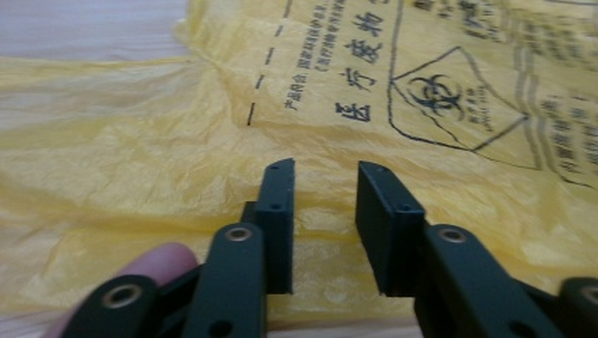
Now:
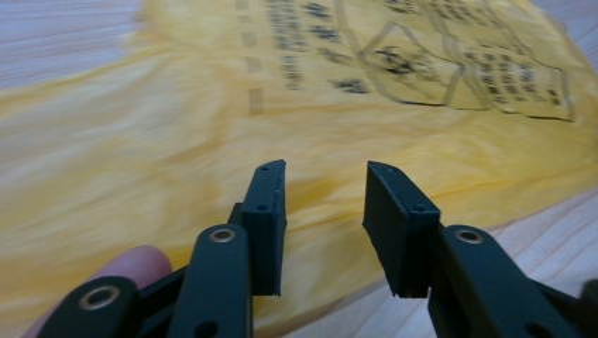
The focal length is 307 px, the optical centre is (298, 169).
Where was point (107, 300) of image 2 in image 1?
on the gripper
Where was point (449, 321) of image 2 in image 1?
on the gripper
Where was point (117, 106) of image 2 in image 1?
[269, 139]
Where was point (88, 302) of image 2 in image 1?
on the gripper
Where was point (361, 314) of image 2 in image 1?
out of view
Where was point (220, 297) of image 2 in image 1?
on the gripper
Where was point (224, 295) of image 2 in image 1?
on the gripper
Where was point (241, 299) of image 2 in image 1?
on the gripper
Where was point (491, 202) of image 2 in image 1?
out of view
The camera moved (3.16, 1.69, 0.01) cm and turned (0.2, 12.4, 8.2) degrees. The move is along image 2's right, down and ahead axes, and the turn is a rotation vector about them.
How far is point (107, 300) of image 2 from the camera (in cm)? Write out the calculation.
Match in image 1: it moves with the camera, so can't triangulate
Depth ≈ 5.4 cm
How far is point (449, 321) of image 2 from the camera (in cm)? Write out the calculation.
Match in image 1: it moves with the camera, so can't triangulate
Depth ≈ 6.3 cm
